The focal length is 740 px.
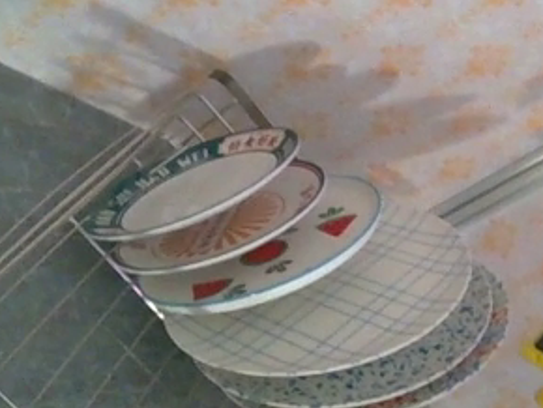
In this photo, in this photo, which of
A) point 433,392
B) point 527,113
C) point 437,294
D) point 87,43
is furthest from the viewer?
point 527,113

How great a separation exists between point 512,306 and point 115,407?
1.725 feet

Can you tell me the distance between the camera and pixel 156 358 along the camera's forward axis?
0.610 metres

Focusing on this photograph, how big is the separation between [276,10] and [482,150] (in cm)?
35.1

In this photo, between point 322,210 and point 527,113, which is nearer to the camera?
point 322,210

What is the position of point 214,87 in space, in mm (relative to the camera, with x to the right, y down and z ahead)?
(-50, -107, 702)

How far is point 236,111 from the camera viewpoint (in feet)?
2.336

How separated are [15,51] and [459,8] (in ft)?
1.272

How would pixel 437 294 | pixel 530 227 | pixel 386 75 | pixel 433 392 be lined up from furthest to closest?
pixel 530 227, pixel 386 75, pixel 437 294, pixel 433 392

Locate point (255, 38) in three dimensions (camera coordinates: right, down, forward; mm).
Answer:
(-12, -147, 676)

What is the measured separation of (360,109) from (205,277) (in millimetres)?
293

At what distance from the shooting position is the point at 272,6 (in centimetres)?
64.8

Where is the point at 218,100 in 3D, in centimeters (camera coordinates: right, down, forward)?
(-4.7, -9.6, 70.9)

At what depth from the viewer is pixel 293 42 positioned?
0.684m

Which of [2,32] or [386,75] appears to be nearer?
[2,32]

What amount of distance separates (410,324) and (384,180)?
0.397m

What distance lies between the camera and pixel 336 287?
1.922 ft

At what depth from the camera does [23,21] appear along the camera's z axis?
62.3cm

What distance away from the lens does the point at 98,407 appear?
54.7 centimetres

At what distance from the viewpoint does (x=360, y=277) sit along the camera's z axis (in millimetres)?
591

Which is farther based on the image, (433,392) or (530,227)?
(530,227)

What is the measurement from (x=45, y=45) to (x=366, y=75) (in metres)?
0.293

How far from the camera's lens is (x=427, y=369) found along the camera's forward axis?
0.511 m
